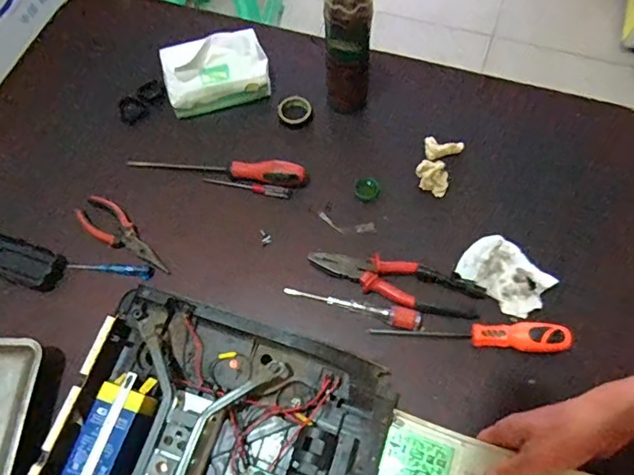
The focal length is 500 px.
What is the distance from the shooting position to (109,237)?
2.121 feet

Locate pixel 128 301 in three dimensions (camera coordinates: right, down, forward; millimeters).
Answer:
(-221, 76, 585)

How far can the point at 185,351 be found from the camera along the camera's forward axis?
1.825ft

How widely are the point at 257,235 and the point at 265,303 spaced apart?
0.308 feet

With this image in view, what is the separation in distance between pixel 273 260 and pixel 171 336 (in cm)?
15.5

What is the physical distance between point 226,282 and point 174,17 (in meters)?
0.482

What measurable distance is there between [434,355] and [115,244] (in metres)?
0.424

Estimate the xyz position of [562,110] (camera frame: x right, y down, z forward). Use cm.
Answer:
(36.2, -18.7, 73.7)

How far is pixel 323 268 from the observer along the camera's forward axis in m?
0.611

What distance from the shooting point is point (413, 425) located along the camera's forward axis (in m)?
0.539

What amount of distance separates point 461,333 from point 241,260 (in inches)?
11.09

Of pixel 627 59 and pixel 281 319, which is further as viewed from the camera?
pixel 627 59

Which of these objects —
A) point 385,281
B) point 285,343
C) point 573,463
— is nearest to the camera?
point 573,463

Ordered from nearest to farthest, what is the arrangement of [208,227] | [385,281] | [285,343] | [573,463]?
[573,463]
[285,343]
[385,281]
[208,227]

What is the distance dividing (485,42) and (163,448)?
1.550 m

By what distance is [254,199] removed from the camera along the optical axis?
2.197 ft

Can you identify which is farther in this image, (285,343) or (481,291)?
(481,291)

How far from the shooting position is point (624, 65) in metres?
1.678

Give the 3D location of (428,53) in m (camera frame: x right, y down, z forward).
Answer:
(0.383, -0.630, 1.709)

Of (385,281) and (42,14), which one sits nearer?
(385,281)

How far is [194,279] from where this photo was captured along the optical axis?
62.8 cm

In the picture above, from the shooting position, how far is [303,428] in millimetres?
512

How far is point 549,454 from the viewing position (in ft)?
1.445
